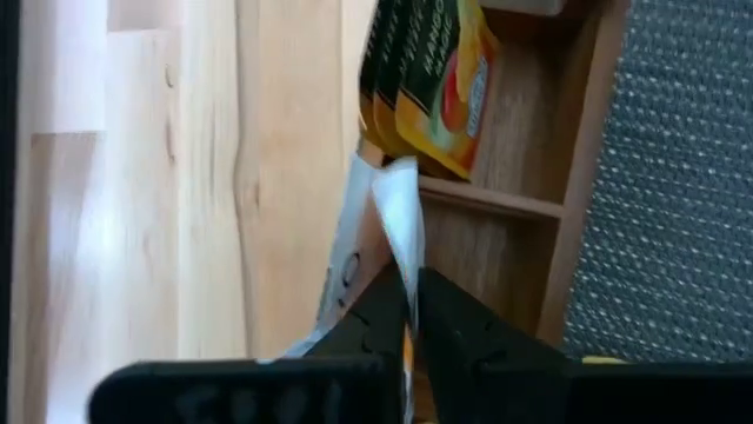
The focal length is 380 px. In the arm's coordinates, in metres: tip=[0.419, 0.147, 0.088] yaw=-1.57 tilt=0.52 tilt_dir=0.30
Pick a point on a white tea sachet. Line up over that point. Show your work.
White tea sachet: pixel (388, 224)
Spot straight below the gripper: (427, 278)
Error right in the picture ~ -0.005 m
Error up in the picture ~ 0.015 m
Picture right, in the arm's axes = (cos(yaw), sin(yaw)) = (cos(-1.57), sin(-1.57)) = (0.001, -1.000)
Picture up, in the arm's axes = (-sin(yaw), cos(yaw)) = (1.000, 0.001)
Move = error right * picture right + error up * picture up = -0.005 * (0.001, -1.000) + 0.015 * (1.000, 0.001) = (0.015, 0.005) m
Goal = tip + move = (0.419, 0.147) + (0.015, 0.005) = (0.434, 0.152) m
Distance to move = sqrt(0.015**2 + 0.005**2) = 0.016 m
Lined up already (within 0.02 m)? 0.016 < 0.02, so yes
